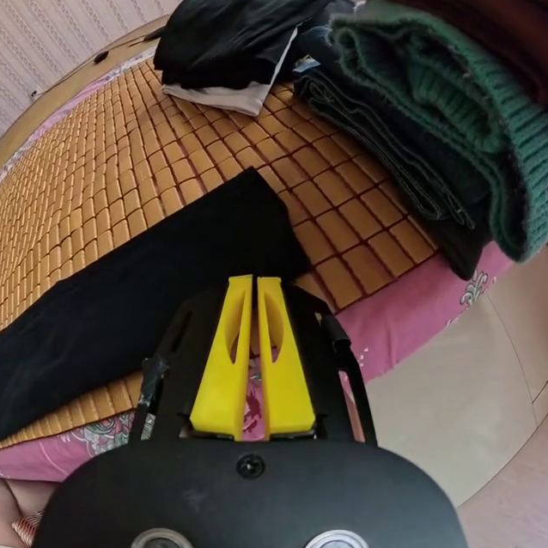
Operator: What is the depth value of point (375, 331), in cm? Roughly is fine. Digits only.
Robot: 19
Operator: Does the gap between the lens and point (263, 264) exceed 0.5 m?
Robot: no
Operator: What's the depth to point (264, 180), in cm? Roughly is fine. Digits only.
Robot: 24
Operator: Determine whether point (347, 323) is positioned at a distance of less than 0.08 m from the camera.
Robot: no
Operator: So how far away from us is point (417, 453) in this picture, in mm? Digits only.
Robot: 554
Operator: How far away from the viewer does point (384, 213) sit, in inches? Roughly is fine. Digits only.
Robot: 8
